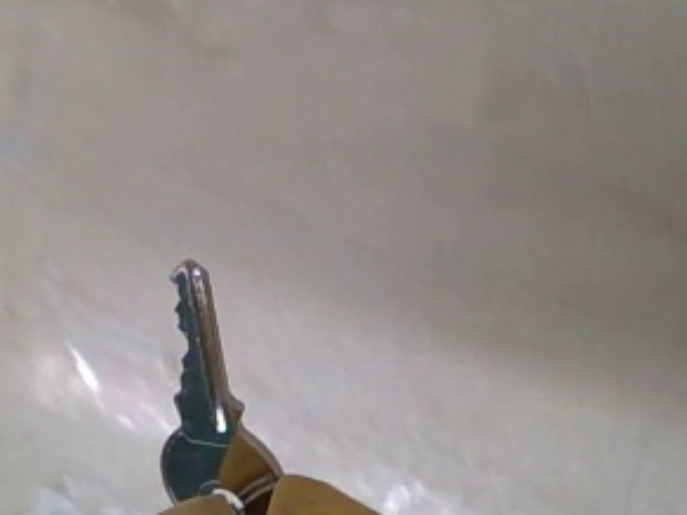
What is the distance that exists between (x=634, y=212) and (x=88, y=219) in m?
0.092

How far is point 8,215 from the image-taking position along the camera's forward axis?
17.0 cm

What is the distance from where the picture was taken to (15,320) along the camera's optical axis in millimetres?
173

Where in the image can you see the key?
[198, 351]

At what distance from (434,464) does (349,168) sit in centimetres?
5.0

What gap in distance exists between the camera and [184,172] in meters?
0.159

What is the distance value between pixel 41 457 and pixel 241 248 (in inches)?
2.34

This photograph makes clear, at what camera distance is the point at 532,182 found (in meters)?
0.144

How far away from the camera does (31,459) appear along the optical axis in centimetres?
17.6

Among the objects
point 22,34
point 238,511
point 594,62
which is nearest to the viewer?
point 238,511

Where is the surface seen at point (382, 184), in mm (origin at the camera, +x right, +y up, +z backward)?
(6, 12, -150)

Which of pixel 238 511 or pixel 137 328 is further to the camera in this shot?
pixel 137 328

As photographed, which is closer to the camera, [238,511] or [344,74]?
[238,511]

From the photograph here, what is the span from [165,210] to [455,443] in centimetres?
6.3

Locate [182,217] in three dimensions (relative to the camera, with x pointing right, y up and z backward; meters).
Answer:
(-0.028, 0.007, -0.161)

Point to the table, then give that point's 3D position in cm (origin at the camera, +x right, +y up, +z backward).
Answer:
[563, 1], at (3.2, 3.8, -13.9)

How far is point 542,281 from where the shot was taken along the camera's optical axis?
146 mm

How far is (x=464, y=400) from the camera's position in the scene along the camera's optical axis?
0.152 meters

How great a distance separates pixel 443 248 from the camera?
5.89 inches
